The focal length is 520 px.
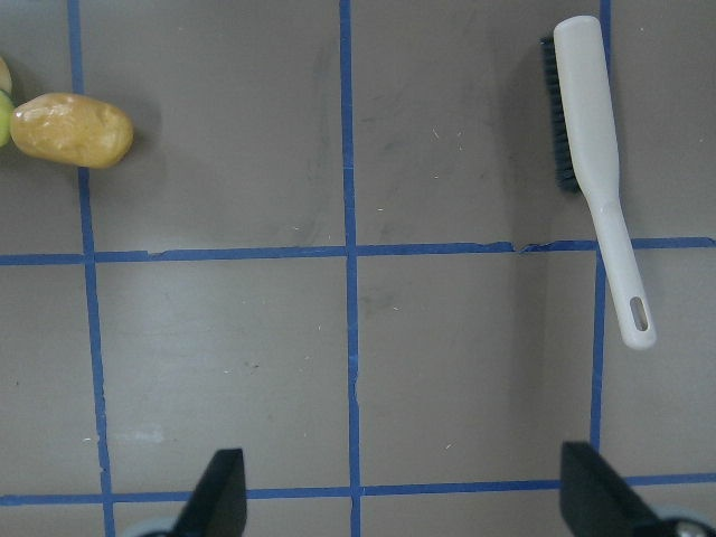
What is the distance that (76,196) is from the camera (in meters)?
0.479

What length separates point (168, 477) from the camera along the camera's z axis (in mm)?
511

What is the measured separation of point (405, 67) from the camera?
0.470m

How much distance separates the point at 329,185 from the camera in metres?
0.481

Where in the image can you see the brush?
(594, 123)

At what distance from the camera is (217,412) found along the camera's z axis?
504 millimetres

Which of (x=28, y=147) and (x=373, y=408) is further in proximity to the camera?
(x=373, y=408)

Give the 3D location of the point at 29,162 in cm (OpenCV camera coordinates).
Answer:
(-30.3, -9.9, 47.5)

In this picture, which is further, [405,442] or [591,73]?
[405,442]

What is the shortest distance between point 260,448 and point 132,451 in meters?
0.125

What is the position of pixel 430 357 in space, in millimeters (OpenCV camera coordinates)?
(68, 84, 502)

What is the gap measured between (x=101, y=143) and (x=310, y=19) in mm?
211

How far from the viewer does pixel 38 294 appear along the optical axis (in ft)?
1.601

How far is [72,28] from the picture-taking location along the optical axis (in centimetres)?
46.1

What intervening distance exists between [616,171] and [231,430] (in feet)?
1.385

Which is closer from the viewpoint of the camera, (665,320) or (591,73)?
(591,73)

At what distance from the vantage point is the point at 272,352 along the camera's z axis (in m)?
0.499

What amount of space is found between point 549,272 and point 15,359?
518 mm
